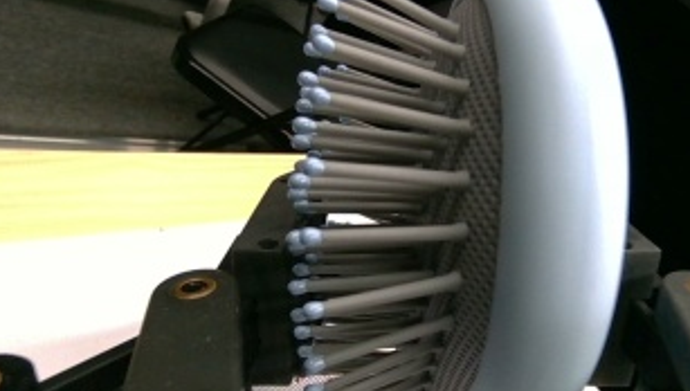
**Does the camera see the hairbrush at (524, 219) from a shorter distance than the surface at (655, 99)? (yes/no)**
Yes.

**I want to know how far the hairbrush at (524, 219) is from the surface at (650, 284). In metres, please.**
Roughly 0.04 metres.

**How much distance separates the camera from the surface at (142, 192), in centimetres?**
Roughly 43 centimetres.

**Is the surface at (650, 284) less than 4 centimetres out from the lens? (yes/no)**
No.

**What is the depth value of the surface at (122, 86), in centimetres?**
Roughly 143 centimetres.

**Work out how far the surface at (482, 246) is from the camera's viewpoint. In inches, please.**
Roughly 3 inches.

